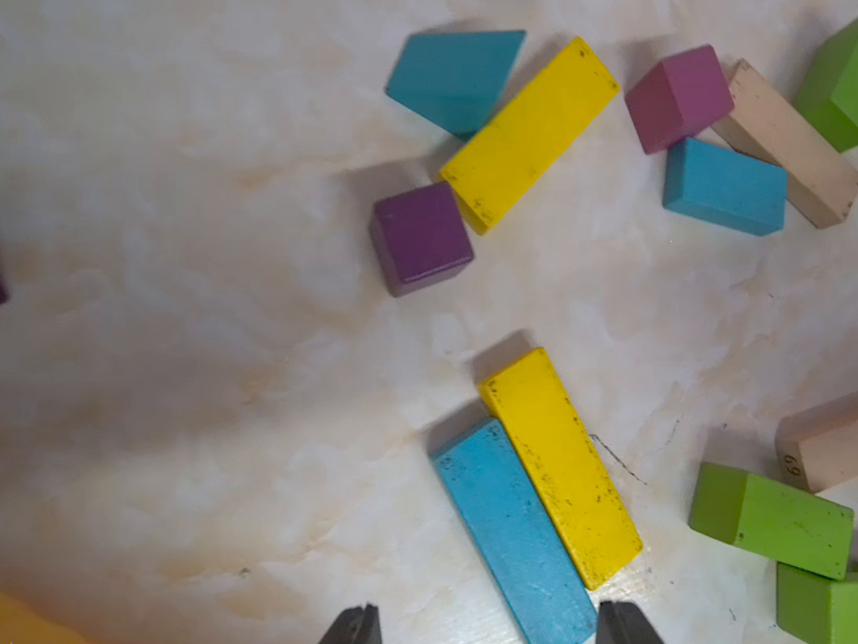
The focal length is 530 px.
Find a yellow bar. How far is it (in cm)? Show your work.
Position in the image: (527, 400)
Endpoints: (509, 366), (619, 568)
Span in the image = sqrt((619 - 509)**2 + (568 - 366)**2) = 230 px
Physical span ~ 9.0 cm
Depth = focal length * physical span / span in the image = 530 * 9.0 / 230 = 20.7 cm
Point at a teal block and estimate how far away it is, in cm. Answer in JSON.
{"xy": [449, 79], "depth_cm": 20.6}
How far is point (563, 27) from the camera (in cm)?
24.7
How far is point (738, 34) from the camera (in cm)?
27.9
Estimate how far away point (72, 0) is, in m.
0.187
